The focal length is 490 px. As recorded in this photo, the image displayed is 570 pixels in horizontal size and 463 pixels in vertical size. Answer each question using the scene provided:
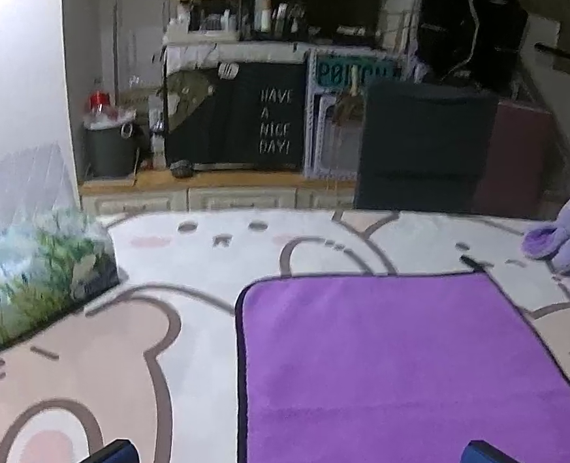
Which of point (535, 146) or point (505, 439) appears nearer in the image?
point (505, 439)

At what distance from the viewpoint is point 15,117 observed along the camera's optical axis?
1.899 meters

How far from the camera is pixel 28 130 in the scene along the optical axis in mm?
1940

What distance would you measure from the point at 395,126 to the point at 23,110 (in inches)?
62.71

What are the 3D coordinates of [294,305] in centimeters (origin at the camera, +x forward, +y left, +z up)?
(45.6, -0.9, -7.0)

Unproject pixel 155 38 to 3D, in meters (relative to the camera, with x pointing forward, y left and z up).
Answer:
(2.262, 0.636, 0.994)

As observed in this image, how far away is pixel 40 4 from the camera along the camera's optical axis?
1.694 m

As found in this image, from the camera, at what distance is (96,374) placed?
36.7 centimetres

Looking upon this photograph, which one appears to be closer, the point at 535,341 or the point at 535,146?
the point at 535,341

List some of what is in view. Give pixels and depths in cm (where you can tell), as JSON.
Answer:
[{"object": "clear bag", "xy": [20, 259]}, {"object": "purple towel", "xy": [399, 383], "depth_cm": 36.6}, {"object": "bench", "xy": [53, 377], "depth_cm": 36.0}]

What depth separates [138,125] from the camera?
2259 mm

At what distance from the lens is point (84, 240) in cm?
44.2

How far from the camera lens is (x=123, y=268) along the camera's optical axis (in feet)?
1.692

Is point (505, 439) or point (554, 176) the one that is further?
point (554, 176)

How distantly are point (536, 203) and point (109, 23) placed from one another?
2318mm

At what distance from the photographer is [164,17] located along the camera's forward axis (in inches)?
79.74

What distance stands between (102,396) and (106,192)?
6.287 ft

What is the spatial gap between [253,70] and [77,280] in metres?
1.756
